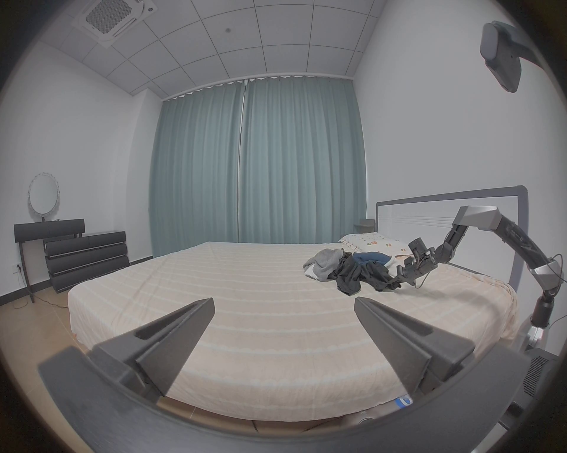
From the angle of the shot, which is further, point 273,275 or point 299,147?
point 299,147

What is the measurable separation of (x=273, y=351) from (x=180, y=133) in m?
2.877

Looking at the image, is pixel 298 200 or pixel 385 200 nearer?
pixel 385 200

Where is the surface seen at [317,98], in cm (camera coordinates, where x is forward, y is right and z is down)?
(179.7, 51.0, -185.5)

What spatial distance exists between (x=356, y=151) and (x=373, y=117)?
50.6cm

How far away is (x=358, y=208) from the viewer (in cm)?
193.1

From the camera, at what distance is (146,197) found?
1.970 metres

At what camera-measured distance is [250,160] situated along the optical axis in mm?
1894

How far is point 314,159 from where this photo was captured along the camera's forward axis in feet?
6.114

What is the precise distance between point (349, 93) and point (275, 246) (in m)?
2.490

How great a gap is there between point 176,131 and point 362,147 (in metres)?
2.850

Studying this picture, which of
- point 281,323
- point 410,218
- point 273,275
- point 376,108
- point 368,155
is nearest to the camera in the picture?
point 281,323

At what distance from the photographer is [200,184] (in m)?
1.943

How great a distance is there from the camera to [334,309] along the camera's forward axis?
1.499 ft

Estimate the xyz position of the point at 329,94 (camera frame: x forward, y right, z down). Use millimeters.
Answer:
(1783, 701, -1953)

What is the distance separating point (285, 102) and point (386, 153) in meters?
1.535

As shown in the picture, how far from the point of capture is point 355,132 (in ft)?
5.944

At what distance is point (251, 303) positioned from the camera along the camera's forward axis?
19.68 inches

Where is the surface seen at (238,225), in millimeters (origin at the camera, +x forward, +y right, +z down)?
(1959, -576, -4)

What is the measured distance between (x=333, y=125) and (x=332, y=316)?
7.380 feet

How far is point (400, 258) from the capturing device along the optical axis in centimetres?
92.0

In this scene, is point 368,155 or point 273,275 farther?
point 368,155

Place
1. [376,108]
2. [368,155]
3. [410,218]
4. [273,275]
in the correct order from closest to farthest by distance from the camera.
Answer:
[273,275]
[410,218]
[376,108]
[368,155]
